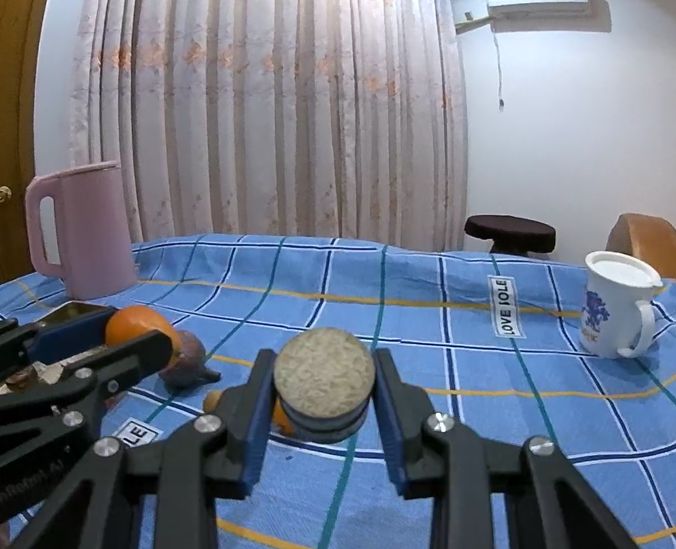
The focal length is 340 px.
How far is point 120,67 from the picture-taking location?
81.4 centimetres

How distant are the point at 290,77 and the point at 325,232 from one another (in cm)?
73.4

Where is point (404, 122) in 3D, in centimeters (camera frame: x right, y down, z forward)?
(41.3, -93.1, 192.5)

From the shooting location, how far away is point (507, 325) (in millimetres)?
375

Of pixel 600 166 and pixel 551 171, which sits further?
pixel 551 171

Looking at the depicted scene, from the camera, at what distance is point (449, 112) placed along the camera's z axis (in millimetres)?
2186

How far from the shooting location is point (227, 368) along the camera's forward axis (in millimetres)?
303

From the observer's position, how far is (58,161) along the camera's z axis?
79.9 cm

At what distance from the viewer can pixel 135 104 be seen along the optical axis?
0.92m

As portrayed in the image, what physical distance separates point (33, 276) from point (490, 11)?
2990 millimetres

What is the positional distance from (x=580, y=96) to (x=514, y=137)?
64.7cm

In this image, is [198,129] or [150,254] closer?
[150,254]

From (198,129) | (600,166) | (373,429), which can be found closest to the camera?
(373,429)

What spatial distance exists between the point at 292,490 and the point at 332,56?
1681 millimetres

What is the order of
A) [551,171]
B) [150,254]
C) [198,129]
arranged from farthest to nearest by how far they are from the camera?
1. [551,171]
2. [198,129]
3. [150,254]

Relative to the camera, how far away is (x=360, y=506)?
0.17m

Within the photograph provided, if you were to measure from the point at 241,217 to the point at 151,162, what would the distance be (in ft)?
1.54

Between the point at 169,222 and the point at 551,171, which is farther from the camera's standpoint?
the point at 551,171

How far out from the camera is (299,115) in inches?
55.49

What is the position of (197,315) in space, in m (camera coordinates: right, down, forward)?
(-0.178, 0.053, 0.407)

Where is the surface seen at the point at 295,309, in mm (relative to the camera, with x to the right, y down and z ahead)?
(-53, 44, 426)

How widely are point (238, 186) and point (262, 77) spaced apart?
1.564 feet

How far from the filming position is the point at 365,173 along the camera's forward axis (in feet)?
5.72
